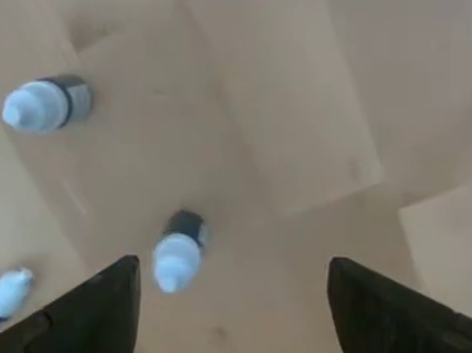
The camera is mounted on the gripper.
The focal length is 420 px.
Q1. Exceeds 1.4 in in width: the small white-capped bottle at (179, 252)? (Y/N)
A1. N

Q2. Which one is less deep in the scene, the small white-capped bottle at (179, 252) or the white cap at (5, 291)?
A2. The small white-capped bottle

